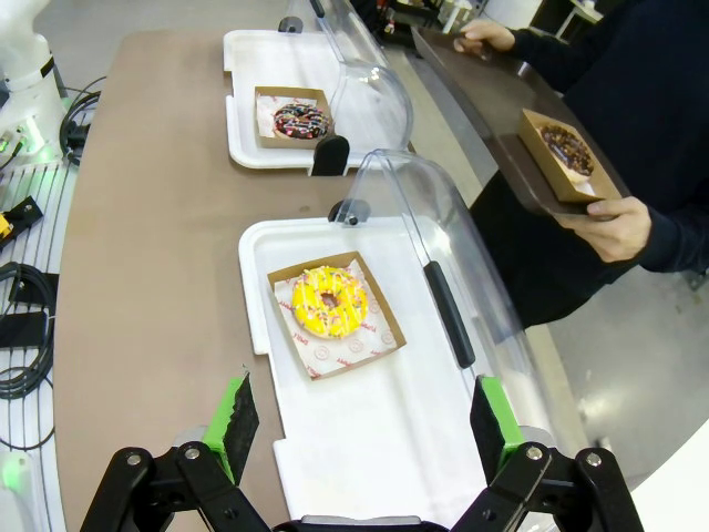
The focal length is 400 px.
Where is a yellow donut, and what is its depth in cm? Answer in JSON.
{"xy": [328, 296], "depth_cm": 48.6}
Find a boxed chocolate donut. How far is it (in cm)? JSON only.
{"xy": [294, 115], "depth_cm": 63.1}
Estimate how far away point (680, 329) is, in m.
2.211
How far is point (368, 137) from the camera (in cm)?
69.2
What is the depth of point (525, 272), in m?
0.698
